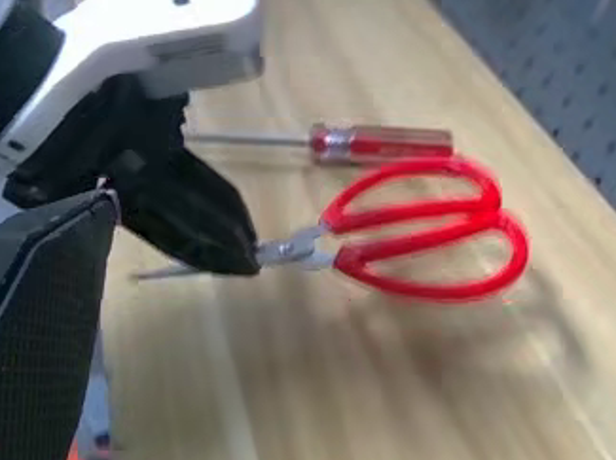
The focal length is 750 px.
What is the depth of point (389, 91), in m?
0.494
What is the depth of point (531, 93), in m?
0.479
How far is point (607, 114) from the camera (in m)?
0.409
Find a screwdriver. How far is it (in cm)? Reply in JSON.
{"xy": [330, 142], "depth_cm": 42.3}
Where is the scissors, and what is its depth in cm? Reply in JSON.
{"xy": [478, 212], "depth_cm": 37.1}
